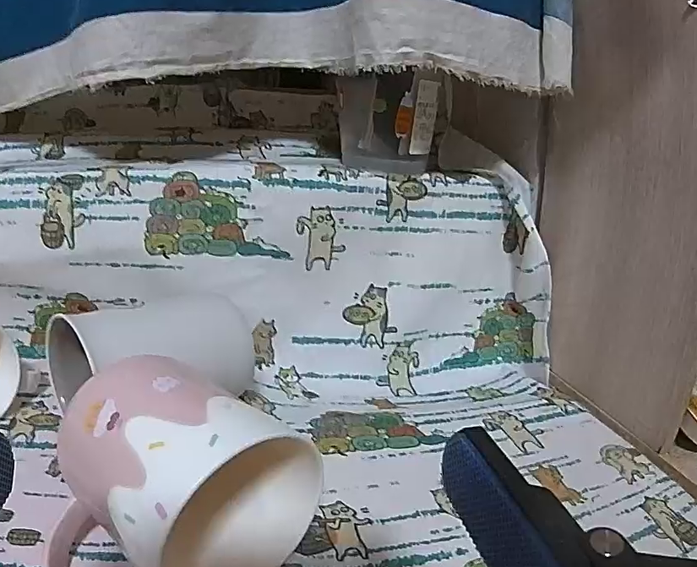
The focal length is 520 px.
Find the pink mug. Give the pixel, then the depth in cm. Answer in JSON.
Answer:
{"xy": [183, 483], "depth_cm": 15.1}

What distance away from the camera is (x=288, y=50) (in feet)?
1.260

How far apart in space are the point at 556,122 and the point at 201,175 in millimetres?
306

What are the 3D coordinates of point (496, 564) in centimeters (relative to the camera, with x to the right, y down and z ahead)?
(3.1, 5.2, 8.6)

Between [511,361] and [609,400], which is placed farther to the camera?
[511,361]

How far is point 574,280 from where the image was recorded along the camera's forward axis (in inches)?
16.43

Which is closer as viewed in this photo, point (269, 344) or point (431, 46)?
point (431, 46)

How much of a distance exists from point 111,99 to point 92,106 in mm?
21

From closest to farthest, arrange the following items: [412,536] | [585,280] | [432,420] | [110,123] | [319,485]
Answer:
[319,485] < [412,536] < [432,420] < [585,280] < [110,123]

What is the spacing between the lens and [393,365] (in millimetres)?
444

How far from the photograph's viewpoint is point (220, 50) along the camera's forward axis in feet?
1.123

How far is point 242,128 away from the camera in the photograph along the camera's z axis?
491mm

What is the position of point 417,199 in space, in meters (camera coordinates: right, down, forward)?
(0.059, -0.068, 0.425)

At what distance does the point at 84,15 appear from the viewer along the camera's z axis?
291mm

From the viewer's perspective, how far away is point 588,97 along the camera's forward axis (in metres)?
0.378

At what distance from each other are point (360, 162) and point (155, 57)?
18.1cm

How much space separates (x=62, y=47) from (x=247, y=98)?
8.42 inches

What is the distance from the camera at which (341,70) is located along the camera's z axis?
36.8 cm
